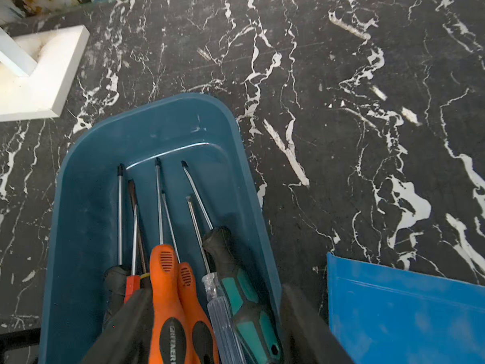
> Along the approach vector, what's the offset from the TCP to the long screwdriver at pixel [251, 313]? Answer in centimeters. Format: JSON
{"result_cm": 6}
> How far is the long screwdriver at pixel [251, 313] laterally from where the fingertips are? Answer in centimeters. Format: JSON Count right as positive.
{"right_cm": 2}
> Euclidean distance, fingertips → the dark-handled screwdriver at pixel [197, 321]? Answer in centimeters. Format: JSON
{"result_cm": 2}
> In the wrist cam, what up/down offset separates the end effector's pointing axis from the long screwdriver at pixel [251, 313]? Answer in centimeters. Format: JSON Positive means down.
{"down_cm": 10}
